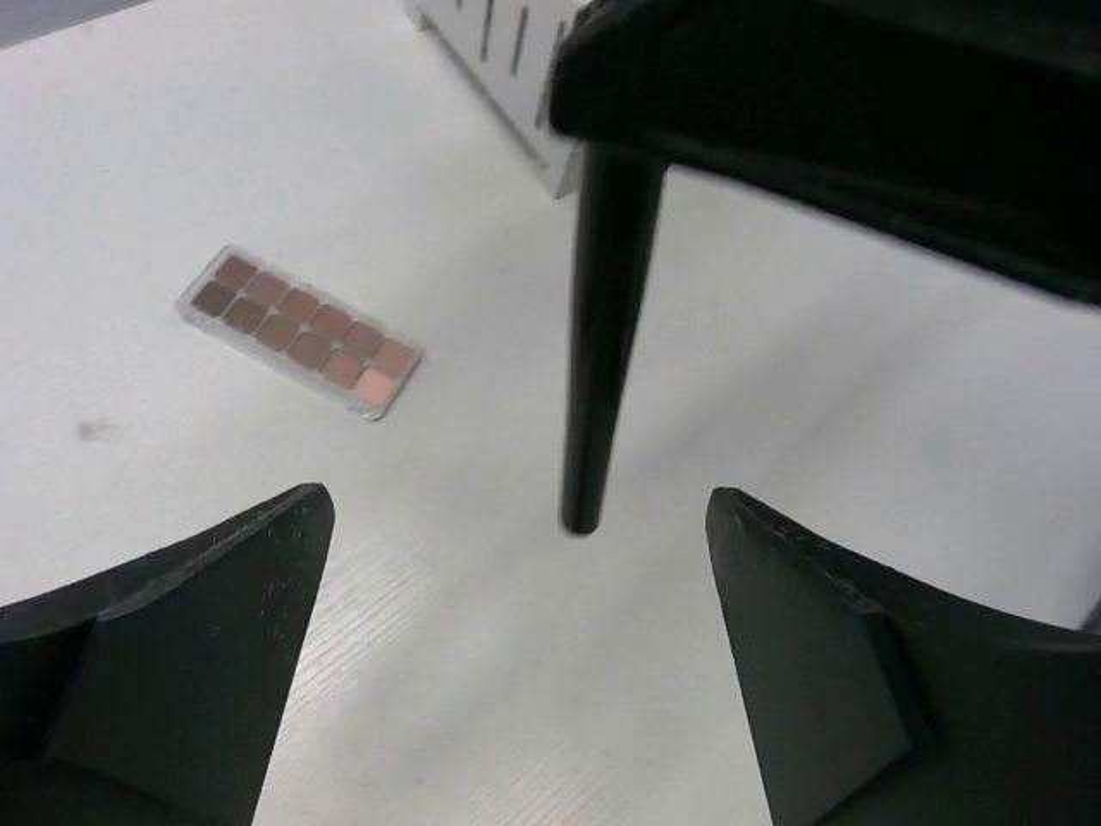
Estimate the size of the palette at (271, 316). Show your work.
True span ≈ 13.3 cm
Opposite edges: (198, 277), (402, 386)
Apparent span = √((402 - 198)² + (386 - 277)²) = 231 px
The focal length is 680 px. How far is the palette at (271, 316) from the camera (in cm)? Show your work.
Distance from the camera = focal length · true span / apparent span = 680 · 13.3 / 231 = 39.2 cm
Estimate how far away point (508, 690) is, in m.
0.341
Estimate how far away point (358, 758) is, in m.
0.318
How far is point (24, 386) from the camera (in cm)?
34.9
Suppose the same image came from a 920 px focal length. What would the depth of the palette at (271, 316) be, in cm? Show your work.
Distance from the camera = focal length · true span / apparent span = 920 · 13.3 / 231 = 53.0 cm
